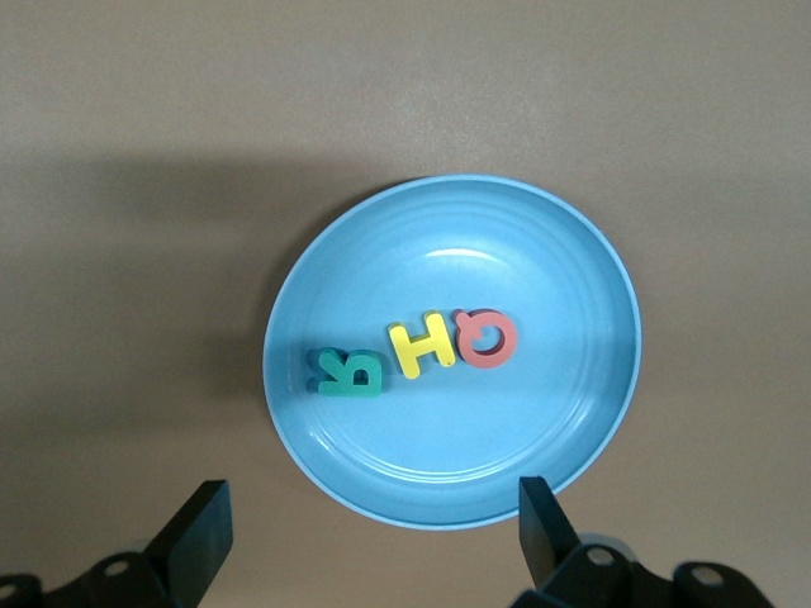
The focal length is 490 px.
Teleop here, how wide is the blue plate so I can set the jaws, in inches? Approximately 7.7 inches.
